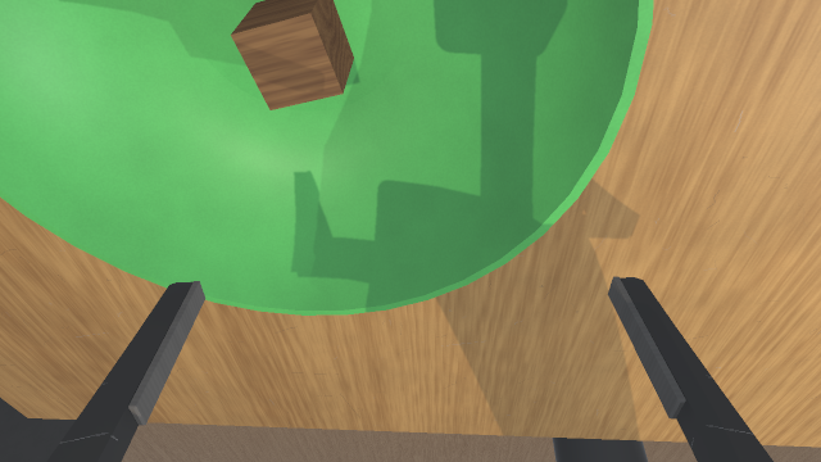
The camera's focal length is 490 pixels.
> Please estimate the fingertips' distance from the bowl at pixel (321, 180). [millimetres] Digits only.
97
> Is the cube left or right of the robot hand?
left
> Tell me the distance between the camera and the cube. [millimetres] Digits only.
143
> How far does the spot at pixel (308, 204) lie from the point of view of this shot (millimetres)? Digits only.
199
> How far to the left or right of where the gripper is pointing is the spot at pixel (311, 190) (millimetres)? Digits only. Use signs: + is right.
-39
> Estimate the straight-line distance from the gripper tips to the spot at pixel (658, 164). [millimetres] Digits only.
140
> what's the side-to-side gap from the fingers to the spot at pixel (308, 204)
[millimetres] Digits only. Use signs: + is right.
-40
